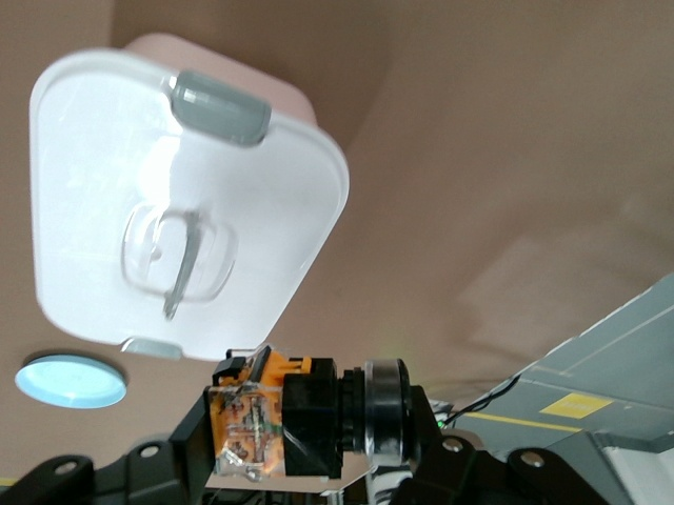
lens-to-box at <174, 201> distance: 33.2 cm
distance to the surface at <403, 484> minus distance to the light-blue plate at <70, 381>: -70.1 cm
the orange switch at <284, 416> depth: 12.8 cm
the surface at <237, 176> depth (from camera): 31.8 cm
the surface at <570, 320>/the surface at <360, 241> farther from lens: the surface at <570, 320>
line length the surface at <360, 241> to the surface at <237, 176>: 30.0 cm
